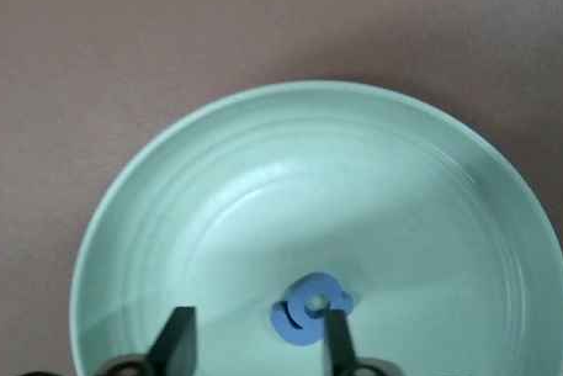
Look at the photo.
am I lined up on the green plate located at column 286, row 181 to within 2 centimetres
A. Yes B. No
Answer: B
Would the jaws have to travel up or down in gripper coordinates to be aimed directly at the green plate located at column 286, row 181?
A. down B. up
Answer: B
